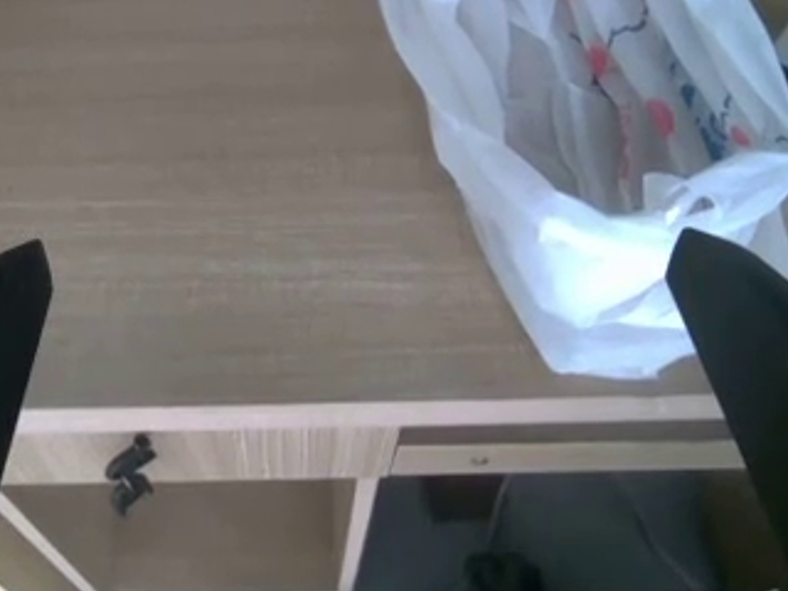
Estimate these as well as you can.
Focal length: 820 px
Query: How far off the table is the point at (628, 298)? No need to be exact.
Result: About 74 millimeters.
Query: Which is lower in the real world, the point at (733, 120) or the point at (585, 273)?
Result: The point at (733, 120).
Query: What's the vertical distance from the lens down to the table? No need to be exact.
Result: About 366 millimeters.
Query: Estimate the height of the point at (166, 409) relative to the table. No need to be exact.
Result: About 0 millimeters.
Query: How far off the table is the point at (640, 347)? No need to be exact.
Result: About 45 millimeters.
